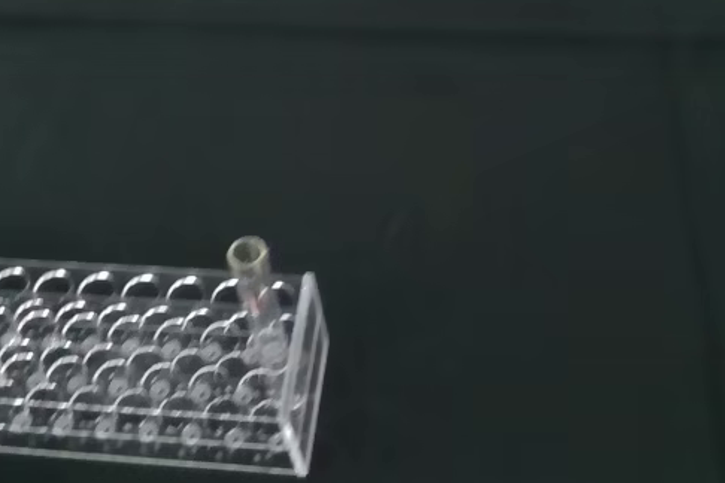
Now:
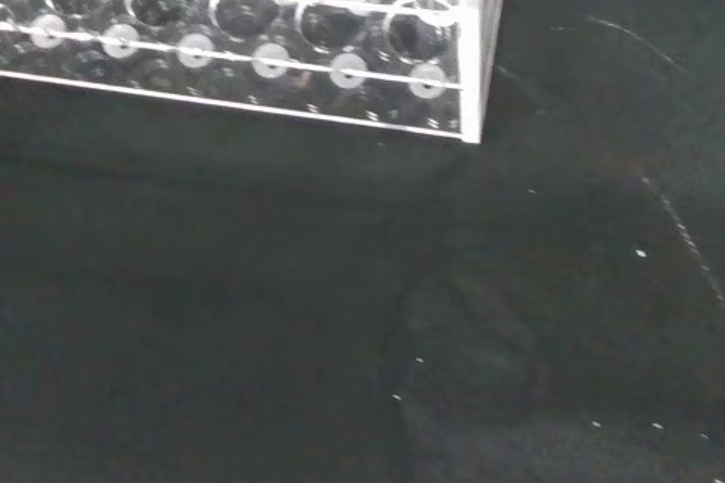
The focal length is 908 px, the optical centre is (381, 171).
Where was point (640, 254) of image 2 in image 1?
out of view
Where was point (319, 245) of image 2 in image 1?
out of view
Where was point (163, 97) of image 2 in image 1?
[123, 464]
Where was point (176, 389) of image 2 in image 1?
out of view
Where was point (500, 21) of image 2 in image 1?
[314, 406]
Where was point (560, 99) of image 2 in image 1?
[346, 450]
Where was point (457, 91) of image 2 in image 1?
[288, 452]
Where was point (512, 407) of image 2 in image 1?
out of view
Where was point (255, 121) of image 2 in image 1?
[176, 475]
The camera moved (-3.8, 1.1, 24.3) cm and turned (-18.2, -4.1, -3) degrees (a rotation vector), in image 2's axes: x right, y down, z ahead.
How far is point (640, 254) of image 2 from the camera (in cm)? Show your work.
Same point in image 1: out of view, so can't triangulate
Depth by eye ~ 24.6 cm
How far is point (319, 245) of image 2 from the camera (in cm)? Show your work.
Same point in image 1: out of view, so can't triangulate
Depth by eye ~ 25.4 cm
